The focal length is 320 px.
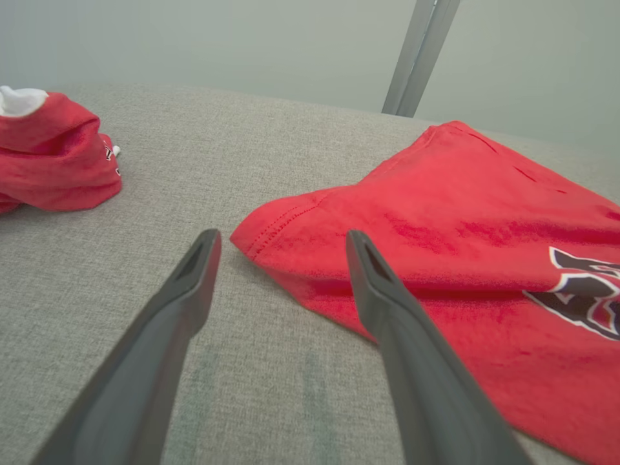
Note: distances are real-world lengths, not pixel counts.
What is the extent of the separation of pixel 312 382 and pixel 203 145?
0.203 metres

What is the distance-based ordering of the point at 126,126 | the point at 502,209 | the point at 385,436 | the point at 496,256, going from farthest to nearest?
the point at 126,126
the point at 502,209
the point at 496,256
the point at 385,436

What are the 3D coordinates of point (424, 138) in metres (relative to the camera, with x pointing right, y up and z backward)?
(0.109, 0.091, -0.312)

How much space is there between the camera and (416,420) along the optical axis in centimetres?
6.5

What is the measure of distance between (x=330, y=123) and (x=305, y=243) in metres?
0.205

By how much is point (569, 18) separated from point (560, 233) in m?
0.583

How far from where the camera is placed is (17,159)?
0.477 feet

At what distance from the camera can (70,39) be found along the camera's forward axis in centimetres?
56.7

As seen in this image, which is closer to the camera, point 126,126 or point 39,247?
point 39,247

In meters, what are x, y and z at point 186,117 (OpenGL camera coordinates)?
(-0.121, 0.113, -0.292)

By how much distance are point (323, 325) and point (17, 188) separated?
18.2 cm

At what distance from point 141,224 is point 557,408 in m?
0.236

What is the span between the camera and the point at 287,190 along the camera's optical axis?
23.0cm

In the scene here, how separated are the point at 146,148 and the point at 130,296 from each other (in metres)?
0.142

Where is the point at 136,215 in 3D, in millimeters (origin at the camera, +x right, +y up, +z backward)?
(-112, 11, -192)

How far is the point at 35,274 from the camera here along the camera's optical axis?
15.2cm

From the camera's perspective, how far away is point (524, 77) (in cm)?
63.9

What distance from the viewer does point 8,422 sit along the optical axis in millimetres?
112

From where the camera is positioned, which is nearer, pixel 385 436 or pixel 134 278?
pixel 385 436

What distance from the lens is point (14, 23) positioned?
0.539 m

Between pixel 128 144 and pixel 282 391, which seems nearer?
pixel 282 391

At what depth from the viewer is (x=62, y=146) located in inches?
6.21

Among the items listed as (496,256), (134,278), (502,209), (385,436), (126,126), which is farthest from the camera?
(126,126)
